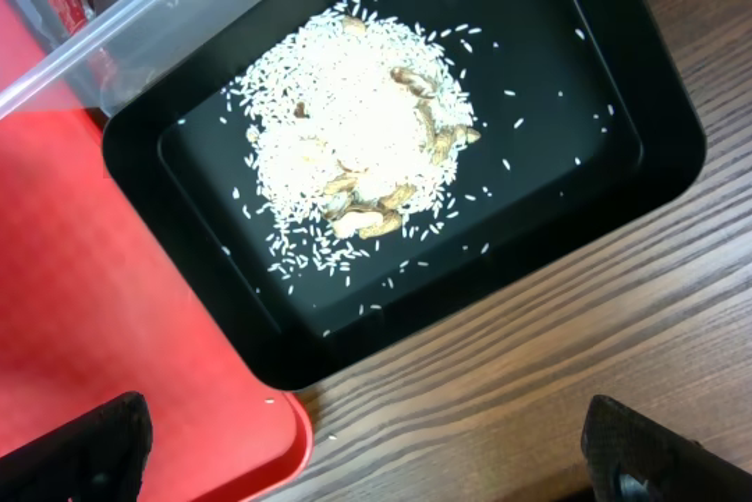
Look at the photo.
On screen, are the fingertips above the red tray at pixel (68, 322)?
No.
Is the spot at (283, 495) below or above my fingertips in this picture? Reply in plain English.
In the picture, the spot at (283, 495) is below the fingertips.
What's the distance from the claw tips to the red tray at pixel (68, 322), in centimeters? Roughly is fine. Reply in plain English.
The gap from the gripper tips to the red tray at pixel (68, 322) is around 31 centimeters.
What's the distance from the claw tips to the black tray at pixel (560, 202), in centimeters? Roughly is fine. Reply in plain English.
The gap from the gripper tips to the black tray at pixel (560, 202) is around 21 centimeters.
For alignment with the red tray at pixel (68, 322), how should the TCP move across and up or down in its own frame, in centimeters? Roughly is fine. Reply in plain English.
To line the gripper up with the red tray at pixel (68, 322) in its own frame, it should move 21 centimeters left and 11 centimeters down.
